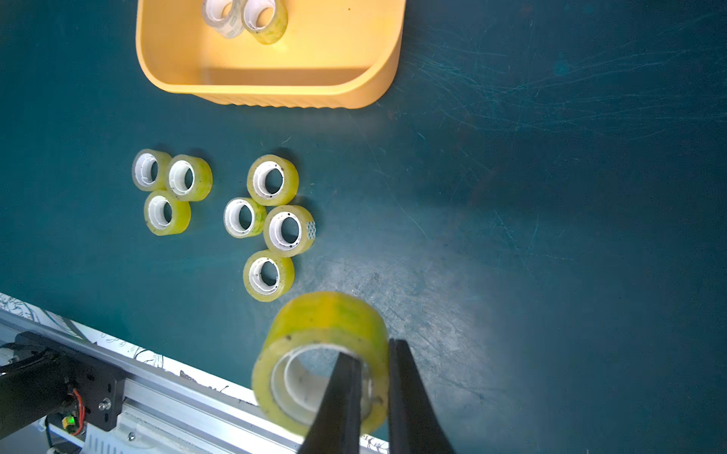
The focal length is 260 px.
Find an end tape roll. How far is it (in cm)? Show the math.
Position in the image: (160, 197)
Opposite edges: (144, 213), (190, 213)
Size in pixels = 190 - 144 = 46 px
Physical size ~ 5.1 cm
Depth = focal length * physical size / size in pixels = 260 * 5.1 / 46 = 28.8 cm
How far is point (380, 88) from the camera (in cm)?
21.4
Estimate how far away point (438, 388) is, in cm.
23.3
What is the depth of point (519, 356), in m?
0.218
